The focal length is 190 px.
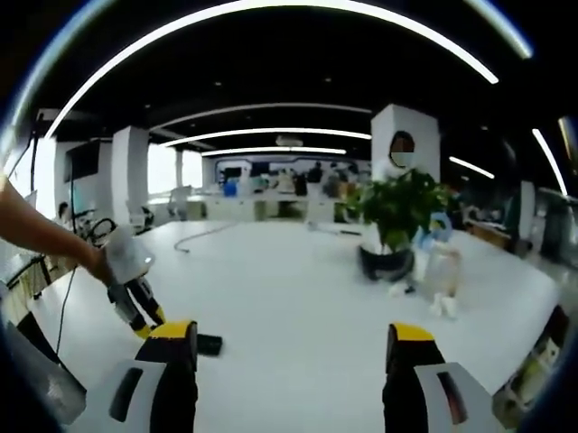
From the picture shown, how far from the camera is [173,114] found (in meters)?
3.000

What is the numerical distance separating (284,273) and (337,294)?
167mm

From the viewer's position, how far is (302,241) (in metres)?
0.826

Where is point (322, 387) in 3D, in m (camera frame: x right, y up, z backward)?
(0.044, -0.210, -0.193)

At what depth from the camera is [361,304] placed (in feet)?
1.260

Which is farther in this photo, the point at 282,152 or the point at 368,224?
the point at 282,152

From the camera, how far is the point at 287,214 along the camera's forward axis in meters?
4.876

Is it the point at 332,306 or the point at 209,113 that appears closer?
the point at 332,306

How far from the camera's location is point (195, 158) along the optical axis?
4.738 meters

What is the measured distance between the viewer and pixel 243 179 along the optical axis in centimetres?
350.2

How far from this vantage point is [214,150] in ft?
15.664

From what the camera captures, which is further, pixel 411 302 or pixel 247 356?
pixel 411 302

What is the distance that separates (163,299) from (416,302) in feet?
1.981

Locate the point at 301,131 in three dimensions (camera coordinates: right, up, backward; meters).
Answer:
(0.277, 2.646, -4.453)

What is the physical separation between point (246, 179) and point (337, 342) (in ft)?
11.763

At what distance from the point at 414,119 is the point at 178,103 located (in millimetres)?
4321

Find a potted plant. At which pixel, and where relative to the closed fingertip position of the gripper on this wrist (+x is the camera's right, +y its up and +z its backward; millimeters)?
(397, 221), offset (290, 88, -348)

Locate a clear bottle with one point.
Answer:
(442, 271)

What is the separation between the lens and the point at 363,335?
11.43 inches
